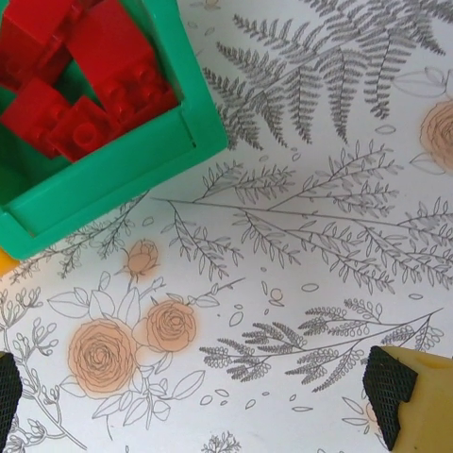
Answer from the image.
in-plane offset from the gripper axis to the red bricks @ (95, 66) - 4 cm left and 7 cm up.
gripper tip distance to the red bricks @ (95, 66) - 13 cm.
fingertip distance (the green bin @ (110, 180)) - 10 cm.
